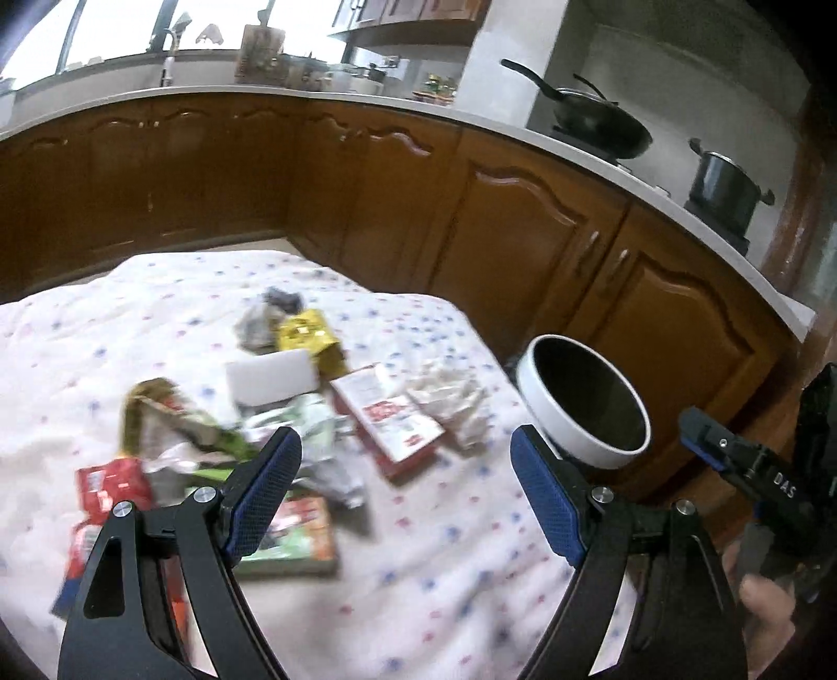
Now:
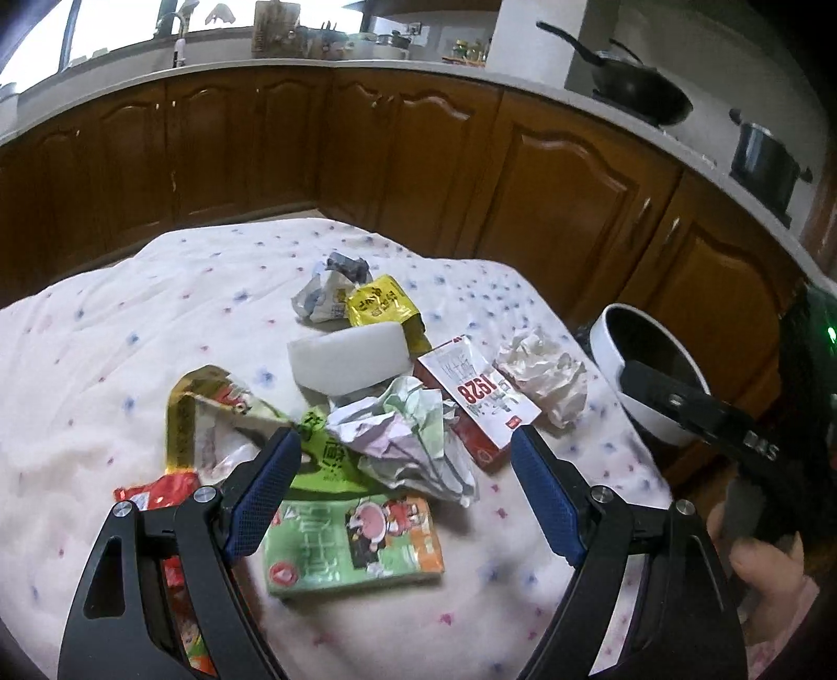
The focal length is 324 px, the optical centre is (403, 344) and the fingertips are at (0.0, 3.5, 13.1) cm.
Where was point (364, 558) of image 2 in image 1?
[268, 541]
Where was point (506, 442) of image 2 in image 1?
[403, 457]
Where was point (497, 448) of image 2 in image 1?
[393, 462]
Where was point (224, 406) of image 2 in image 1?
[167, 409]
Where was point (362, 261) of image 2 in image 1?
[297, 294]
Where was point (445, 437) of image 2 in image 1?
[336, 446]
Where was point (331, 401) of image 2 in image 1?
[249, 411]
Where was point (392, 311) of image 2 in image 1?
[314, 340]
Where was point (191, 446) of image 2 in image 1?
[138, 441]
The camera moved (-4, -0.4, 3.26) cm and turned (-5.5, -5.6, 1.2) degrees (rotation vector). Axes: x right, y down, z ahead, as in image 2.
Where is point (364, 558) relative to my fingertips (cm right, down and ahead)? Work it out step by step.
Match in image 1: (268, 541)
Lens distortion: too large to triangulate
Depth by eye ≈ 12.7 cm
Right of the camera ≈ -1.8 cm
Down from the camera ≈ 10.0 cm
Offset = (right, down, depth) - fingertips = (-1.8, 10.0, 12.7) - (0.0, 3.5, 13.1) = (-1.8, 6.5, -0.4) cm
If I closed now, would that point be between the fingertips? no
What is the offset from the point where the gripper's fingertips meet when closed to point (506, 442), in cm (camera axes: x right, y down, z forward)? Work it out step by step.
Match in image 1: (403, 457)
Lens distortion: too large to triangulate
Depth by eye ≈ 18.4 cm
Right of the camera ≈ 6.3 cm
Down from the camera ≈ 6.0 cm
Offset = (right, down, depth) - fingertips = (6.3, 6.0, 18.4) - (0.0, 3.5, 13.1) = (6.3, 2.5, 5.3) cm
If I closed now, would that point be between the fingertips? no
